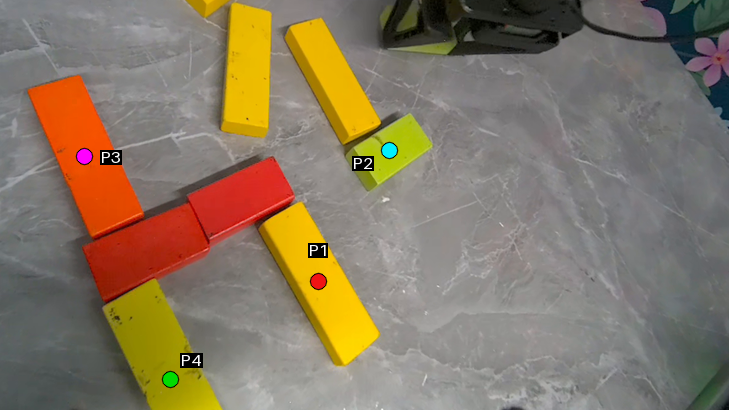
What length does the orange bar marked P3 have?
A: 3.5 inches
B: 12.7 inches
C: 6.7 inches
A
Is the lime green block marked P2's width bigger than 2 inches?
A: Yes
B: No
B
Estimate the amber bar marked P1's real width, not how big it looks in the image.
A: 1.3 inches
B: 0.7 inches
A
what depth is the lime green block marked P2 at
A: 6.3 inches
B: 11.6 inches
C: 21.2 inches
B
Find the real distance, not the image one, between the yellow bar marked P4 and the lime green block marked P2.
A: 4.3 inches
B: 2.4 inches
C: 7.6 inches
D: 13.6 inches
C
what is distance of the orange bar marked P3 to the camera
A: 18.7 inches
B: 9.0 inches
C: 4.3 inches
B
